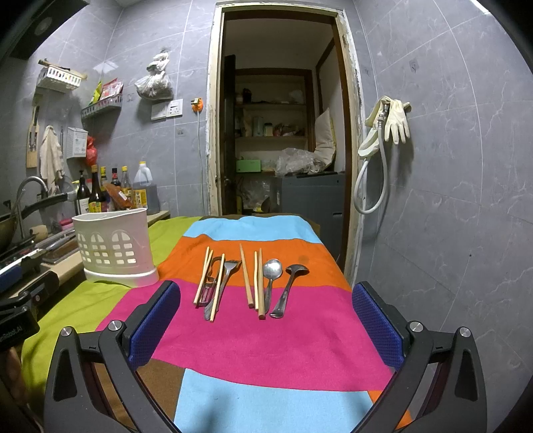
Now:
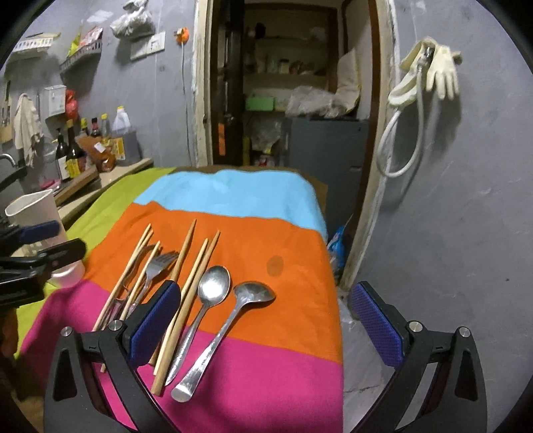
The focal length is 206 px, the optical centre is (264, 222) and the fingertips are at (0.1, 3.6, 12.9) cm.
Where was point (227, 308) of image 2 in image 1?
[284, 277]
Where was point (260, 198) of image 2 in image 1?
[279, 230]
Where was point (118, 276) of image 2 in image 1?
[199, 273]
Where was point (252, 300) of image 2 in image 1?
[299, 269]
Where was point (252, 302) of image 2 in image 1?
[299, 270]
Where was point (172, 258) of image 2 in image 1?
[236, 261]
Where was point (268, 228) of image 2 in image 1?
[292, 244]
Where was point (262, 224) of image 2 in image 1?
[287, 242]
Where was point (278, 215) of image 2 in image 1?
[296, 237]
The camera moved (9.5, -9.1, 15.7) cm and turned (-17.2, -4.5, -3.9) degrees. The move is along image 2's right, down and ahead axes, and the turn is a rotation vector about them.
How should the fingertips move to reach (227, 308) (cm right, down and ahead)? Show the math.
In image 1: (284, 277)
Lens distortion: small
With the camera's turn undone = (284, 277) rotated by (17.2, 4.5, 3.9) degrees = (298, 216)
Disparity in y = 216 − 308 = -92 px
Pixels from centre = 216 − 222 = -6 px
Depth = (focal length × move down − pixels from centre × move ahead) / disparity = (206 × (-9.1) − (-6) × 15.7) / (-92) = (-1874.6 − (-94.2)) / (-92) = -1780.4 / (-92) = 19.4 cm
Right of the camera ≈ -3.8 cm
Down from the camera ≈ 8.7 cm
Offset = (right, down, depth) − fingertips = (-3.8, 8.7, 19.4) − (0.1, 3.6, 12.9) = (-3.9, 5.1, 6.5) cm
If I closed now, would that point be between the fingertips? no
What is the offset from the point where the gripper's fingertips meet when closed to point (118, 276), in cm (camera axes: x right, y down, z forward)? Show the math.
In image 1: (199, 273)
Lens distortion: too large to triangulate
Depth by eye ≈ 20.8 cm
Right of the camera ≈ -18.8 cm
Down from the camera ≈ 6.9 cm
Offset = (right, down, depth) − fingertips = (-18.8, 6.9, 20.8) − (0.1, 3.6, 12.9) = (-18.9, 3.3, 7.9) cm
If I closed now, would that point be between the fingertips? no
